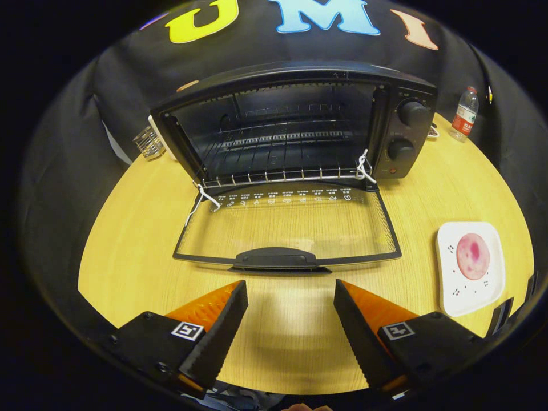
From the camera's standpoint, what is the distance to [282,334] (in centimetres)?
14.6

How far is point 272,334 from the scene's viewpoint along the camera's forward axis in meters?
0.148

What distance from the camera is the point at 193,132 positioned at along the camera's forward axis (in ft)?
0.737

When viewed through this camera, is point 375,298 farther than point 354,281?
No

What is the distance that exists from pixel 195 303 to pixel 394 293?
0.197 meters

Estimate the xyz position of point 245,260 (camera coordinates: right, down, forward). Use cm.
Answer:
(-3.2, 6.8, 19.0)

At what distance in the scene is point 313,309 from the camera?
0.159m

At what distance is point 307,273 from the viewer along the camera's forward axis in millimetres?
186

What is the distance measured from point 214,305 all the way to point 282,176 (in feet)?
0.653

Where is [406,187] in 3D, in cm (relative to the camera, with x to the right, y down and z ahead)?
(20.8, -3.4, 23.4)

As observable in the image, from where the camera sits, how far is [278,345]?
138 millimetres

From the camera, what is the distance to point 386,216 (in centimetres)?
18.7

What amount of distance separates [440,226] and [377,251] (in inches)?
4.33

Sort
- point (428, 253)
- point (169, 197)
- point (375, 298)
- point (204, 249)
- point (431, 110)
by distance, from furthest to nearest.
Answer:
1. point (169, 197)
2. point (204, 249)
3. point (428, 253)
4. point (431, 110)
5. point (375, 298)

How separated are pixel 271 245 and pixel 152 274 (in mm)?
216

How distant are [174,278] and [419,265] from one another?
32.9cm

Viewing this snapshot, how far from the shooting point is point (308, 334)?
14.0cm

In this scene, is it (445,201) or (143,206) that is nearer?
(445,201)

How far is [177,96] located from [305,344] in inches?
13.17

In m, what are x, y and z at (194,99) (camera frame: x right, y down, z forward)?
(-0.091, -0.131, 0.153)

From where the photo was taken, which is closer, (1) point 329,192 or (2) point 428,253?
(2) point 428,253

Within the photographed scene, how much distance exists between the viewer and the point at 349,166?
0.221 metres

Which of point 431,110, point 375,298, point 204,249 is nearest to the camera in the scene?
point 375,298
